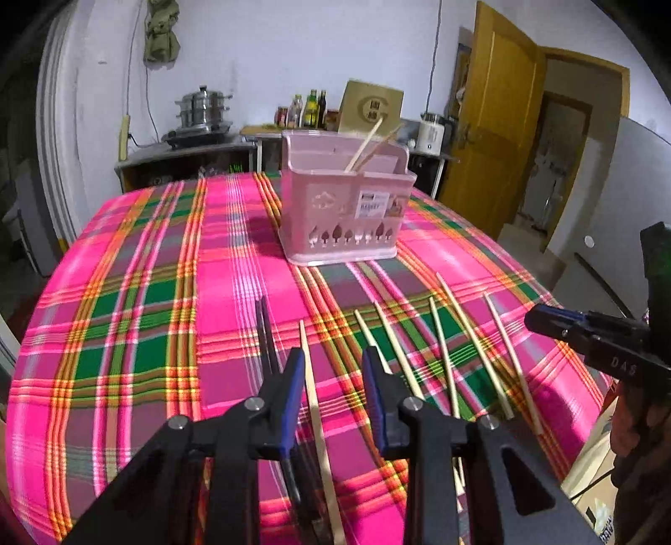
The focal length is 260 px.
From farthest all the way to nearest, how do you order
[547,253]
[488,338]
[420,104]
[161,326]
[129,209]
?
[547,253] → [420,104] → [129,209] → [488,338] → [161,326]

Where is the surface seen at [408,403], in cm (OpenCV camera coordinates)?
(2.5, 3.8, 7.5)

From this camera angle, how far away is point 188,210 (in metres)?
0.380

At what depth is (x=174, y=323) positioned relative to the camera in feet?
0.668

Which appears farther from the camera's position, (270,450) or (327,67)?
(327,67)

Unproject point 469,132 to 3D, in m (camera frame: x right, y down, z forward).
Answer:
(0.851, -0.962, 1.211)

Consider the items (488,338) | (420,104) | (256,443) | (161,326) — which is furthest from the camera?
(420,104)

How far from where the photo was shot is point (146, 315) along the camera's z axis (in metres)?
0.203

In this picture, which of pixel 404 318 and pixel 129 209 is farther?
pixel 129 209

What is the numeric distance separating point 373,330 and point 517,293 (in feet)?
0.823

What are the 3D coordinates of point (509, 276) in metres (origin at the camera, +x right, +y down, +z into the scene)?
(0.283, -0.018, 0.341)

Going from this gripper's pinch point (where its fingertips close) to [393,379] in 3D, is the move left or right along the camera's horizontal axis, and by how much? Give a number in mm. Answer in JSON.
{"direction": "right", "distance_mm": 24}

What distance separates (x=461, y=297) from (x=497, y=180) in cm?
182.6

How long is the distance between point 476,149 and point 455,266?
4.916 feet

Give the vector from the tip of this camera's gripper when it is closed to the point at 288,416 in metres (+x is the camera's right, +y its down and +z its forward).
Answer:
(-0.014, 0.006, -0.057)

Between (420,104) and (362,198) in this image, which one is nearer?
(362,198)

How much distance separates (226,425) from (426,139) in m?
1.501

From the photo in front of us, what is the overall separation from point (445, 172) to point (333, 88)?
0.881 meters

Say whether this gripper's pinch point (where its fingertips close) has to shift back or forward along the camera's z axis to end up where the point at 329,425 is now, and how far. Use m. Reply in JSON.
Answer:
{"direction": "forward", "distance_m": 0.029}

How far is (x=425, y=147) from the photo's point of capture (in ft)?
3.935

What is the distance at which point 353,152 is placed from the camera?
0.315 metres

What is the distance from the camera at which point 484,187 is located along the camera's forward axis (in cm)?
151.6

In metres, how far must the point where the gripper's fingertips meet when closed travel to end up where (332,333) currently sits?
0.093

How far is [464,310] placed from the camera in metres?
0.268

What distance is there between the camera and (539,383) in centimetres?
19.3

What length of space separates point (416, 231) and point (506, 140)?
67.46 inches

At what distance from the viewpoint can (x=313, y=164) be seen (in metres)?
0.267
